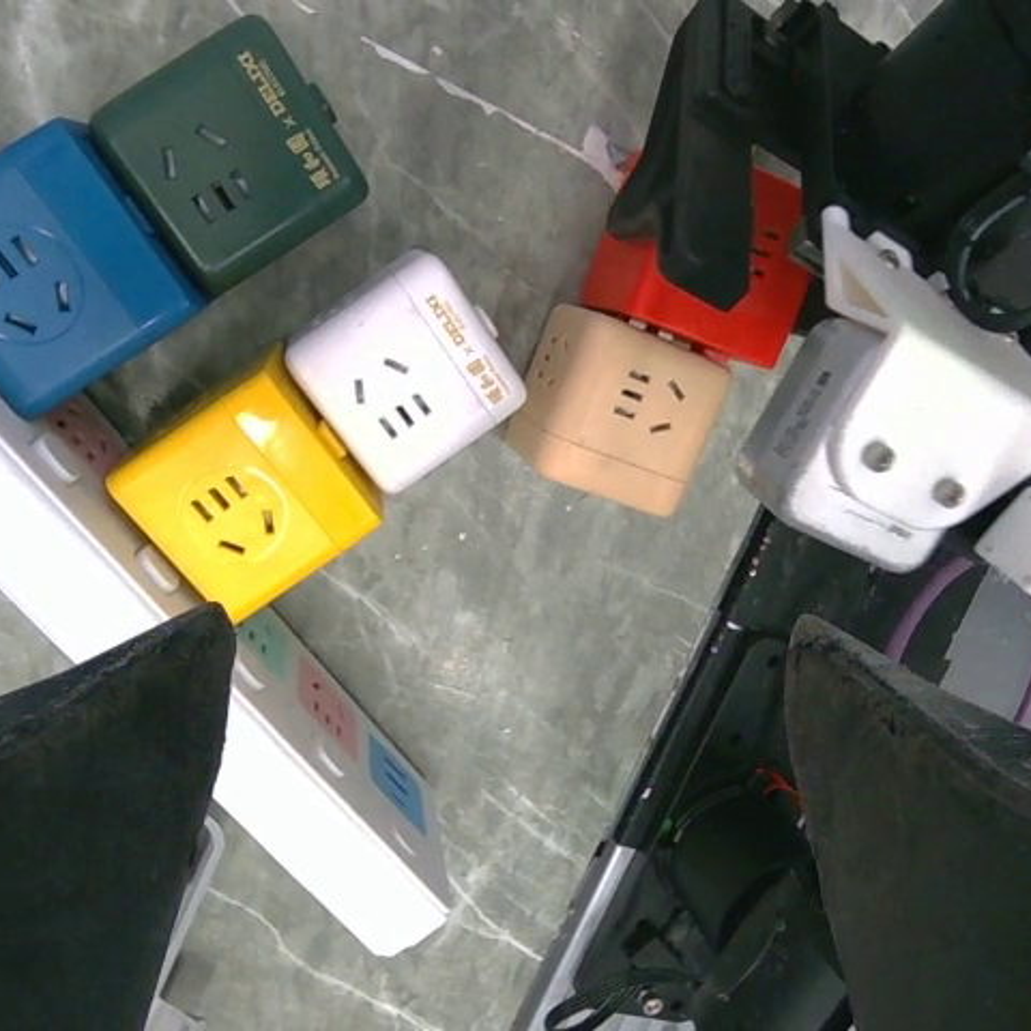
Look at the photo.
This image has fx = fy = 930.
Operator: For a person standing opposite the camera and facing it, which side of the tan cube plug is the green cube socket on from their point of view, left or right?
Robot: right
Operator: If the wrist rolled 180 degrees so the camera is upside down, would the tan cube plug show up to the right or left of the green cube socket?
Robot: left
